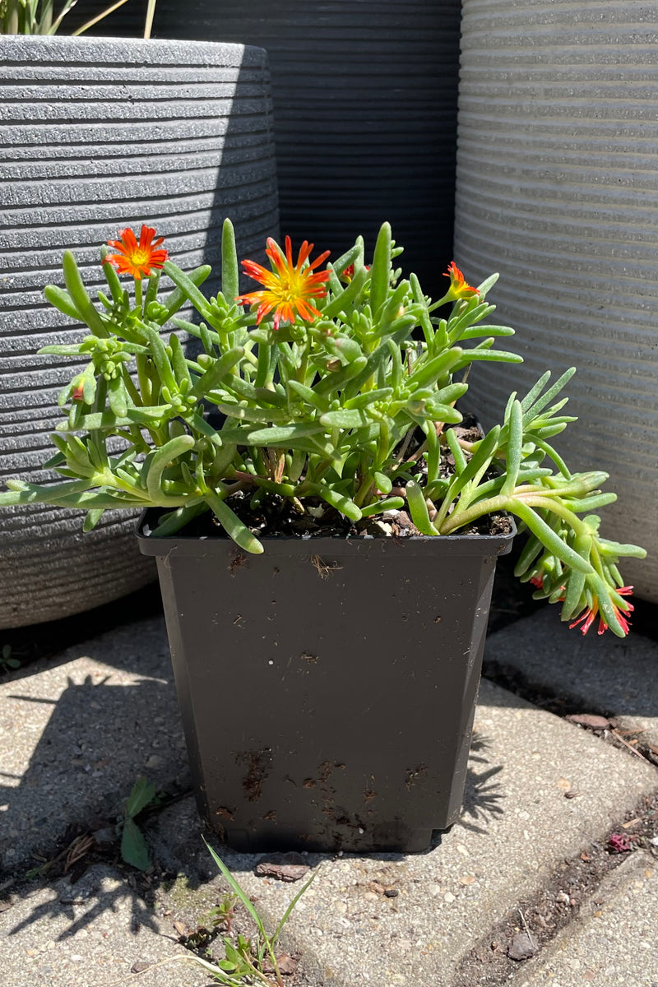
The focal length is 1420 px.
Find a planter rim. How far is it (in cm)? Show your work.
Location: (327, 544)
Endpoints: (138, 541), (511, 544)
Size in the image = sqrt((511 - 138)^2 + (544 - 541)^2) = 373 px
True size: about 11.6 cm
Depth = focal length * true size / size in the image = 1420 * 11.6 / 373 = 44.2 cm
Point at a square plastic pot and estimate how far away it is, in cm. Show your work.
Location: (327, 684)
Endpoints: (275, 539), (390, 850)
Size in the image = sqrt((390 - 275)^2 + (850 - 539)^2) = 332 px
True size: about 10.9 cm
Depth = focal length * true size / size in the image = 1420 * 10.9 / 332 = 46.6 cm
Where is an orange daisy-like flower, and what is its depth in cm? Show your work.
Location: (286, 283)
Endpoints: (256, 314), (327, 251)
Size in the image = sqrt((327 - 256)^2 + (314 - 251)^2) = 95 px
True size: about 2.8 cm
Depth = focal length * true size / size in the image = 1420 * 2.8 / 95 = 41.9 cm
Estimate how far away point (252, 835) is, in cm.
49.3
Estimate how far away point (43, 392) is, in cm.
52.4
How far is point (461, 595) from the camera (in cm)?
45.5
